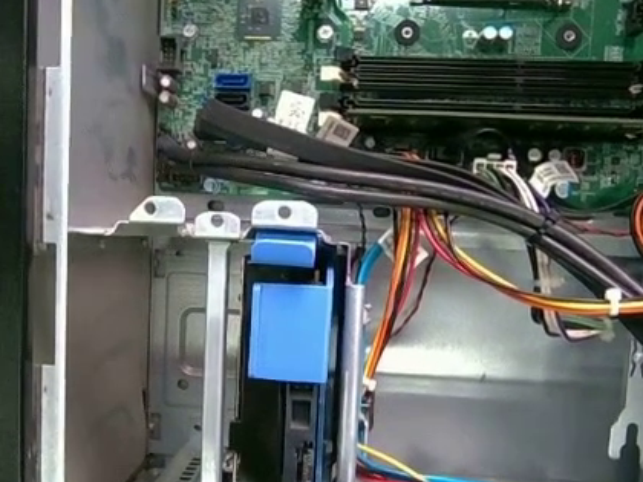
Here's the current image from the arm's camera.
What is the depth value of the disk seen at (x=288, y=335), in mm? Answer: 159 mm
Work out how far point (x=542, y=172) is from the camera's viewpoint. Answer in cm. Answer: 28.5 cm
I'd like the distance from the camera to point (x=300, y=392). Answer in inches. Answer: 6.5 in
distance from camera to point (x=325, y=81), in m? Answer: 0.295 m
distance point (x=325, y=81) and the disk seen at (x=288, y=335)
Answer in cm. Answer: 16.9 cm
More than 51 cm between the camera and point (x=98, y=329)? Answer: no
